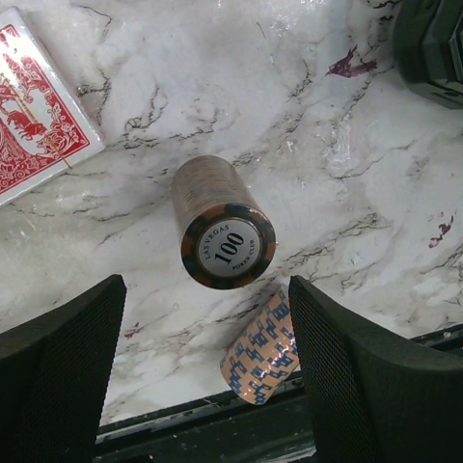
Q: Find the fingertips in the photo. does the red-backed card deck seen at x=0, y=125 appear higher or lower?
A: Higher.
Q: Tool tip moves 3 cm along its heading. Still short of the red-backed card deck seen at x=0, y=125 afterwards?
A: Yes.
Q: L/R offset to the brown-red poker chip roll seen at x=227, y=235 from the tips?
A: Right: 0.8 cm.
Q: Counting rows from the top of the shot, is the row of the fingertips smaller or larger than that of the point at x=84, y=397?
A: Smaller.
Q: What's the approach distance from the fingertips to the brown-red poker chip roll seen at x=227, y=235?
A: About 1.7 cm.
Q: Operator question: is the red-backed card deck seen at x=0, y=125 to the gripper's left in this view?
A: Yes.
